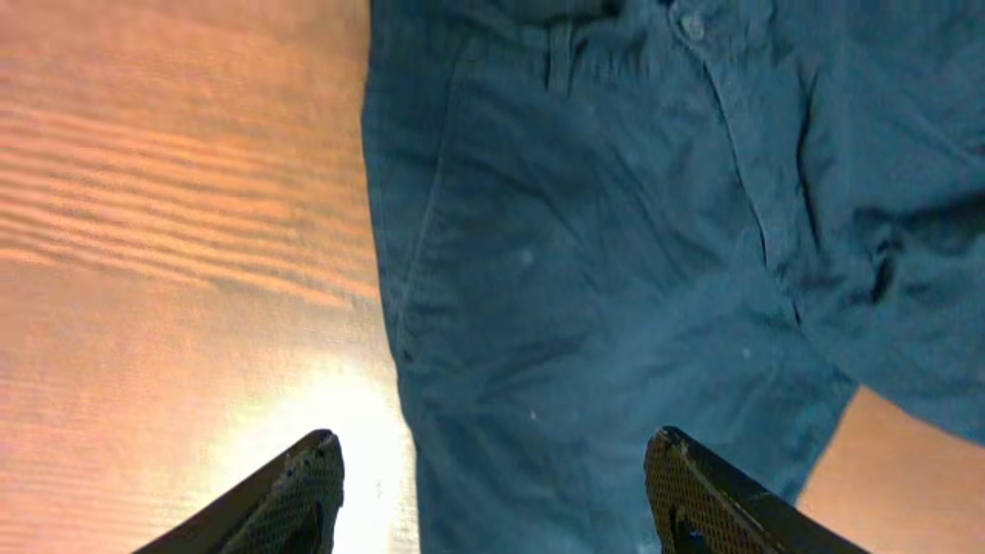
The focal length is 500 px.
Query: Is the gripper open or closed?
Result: It's open.
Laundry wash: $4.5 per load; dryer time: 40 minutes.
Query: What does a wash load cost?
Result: $4.5 per load
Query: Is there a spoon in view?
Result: No, there's no spoon in view.
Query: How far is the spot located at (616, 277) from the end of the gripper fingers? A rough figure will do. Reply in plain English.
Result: Close to 9 inches.
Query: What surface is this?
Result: It's a brown wooden surface with visible grain and a bright glare.
